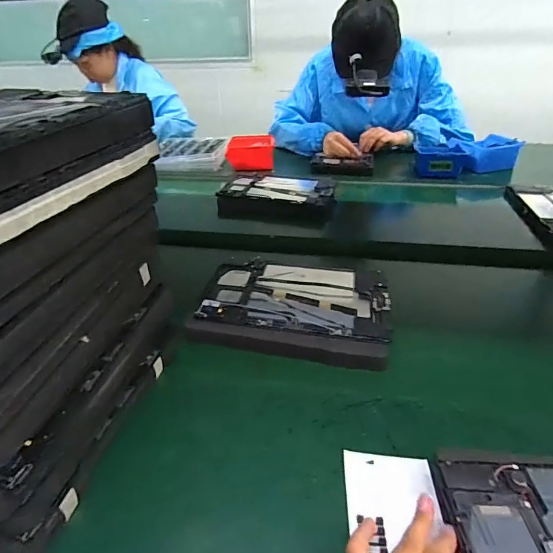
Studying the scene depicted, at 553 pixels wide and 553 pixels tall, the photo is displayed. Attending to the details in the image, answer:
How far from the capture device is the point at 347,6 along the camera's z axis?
34.35 inches

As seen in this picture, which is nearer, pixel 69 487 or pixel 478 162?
pixel 69 487

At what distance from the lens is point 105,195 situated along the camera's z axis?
292 millimetres

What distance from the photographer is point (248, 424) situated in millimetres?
396

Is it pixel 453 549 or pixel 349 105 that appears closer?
pixel 453 549

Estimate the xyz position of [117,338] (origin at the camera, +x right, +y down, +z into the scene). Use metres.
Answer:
(-0.146, 0.056, 0.363)

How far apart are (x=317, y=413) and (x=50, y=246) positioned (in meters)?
0.284

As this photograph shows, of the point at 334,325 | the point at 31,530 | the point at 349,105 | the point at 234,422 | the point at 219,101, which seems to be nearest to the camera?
the point at 31,530

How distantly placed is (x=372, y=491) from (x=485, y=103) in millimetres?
1932

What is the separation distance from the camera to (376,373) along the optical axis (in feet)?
1.477

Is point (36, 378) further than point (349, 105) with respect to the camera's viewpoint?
No

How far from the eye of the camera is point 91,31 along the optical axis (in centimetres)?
117.6

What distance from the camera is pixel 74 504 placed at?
32.0cm

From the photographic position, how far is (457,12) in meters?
1.620

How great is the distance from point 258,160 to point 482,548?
90.0 centimetres

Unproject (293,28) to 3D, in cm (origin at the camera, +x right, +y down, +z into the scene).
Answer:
(7.4, -111.8, 172.5)

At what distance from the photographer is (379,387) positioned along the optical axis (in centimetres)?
43.6

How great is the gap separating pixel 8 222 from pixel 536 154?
4.673ft

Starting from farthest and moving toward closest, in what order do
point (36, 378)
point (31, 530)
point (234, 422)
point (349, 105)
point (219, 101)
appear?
1. point (219, 101)
2. point (349, 105)
3. point (234, 422)
4. point (31, 530)
5. point (36, 378)

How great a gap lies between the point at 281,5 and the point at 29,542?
195.4 centimetres

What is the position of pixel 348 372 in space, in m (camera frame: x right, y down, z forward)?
(0.078, 0.104, 0.452)

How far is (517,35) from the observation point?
4.723 ft

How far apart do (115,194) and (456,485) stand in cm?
34.4
